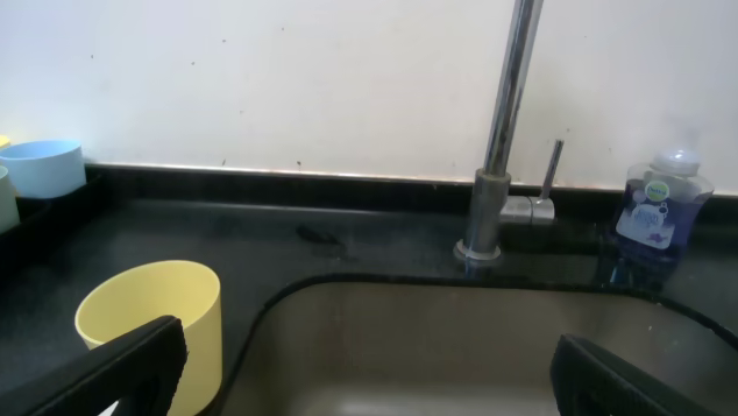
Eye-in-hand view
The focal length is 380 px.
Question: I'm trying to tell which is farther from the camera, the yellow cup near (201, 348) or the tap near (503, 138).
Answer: The tap, by depth.

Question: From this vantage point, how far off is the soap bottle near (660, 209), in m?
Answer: Estimated at 0.437 m.

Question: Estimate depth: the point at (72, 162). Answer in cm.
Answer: Estimated at 45.3 cm.

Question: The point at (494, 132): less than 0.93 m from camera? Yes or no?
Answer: yes

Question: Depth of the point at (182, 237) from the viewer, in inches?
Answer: It's about 17.4 in away.

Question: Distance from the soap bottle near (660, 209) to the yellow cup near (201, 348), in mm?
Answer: About 492 mm, straight-line.

